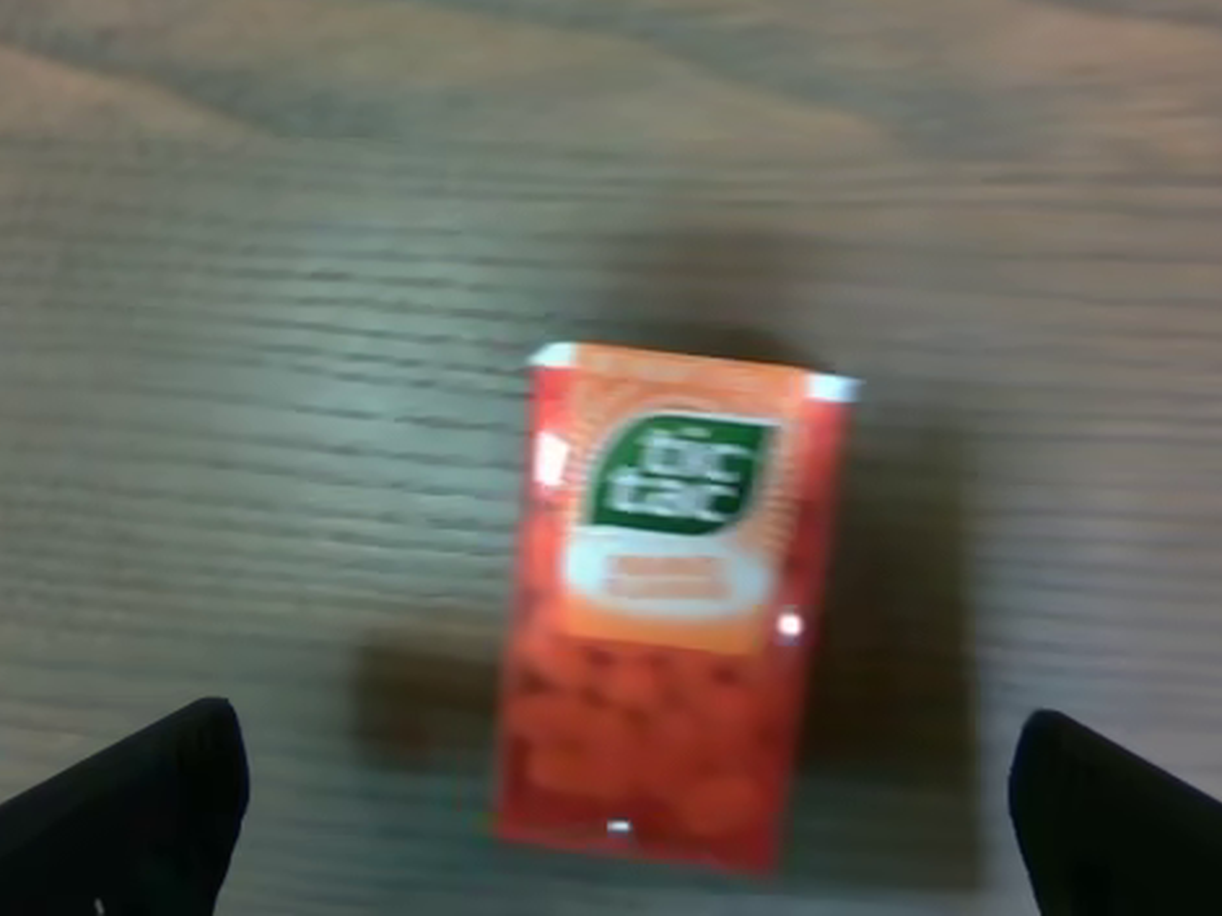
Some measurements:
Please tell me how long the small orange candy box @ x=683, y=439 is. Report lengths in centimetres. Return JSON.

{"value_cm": 6.1}

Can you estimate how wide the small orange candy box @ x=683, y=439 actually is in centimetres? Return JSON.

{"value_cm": 3.5}

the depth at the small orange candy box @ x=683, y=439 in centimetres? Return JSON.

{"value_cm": 9.7}

